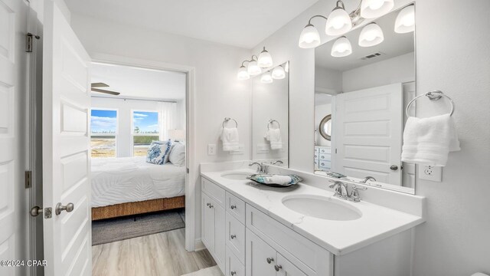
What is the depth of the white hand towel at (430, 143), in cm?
95.2
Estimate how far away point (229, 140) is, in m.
2.35
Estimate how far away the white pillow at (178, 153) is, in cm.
356.8
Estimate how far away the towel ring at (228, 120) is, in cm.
245.3
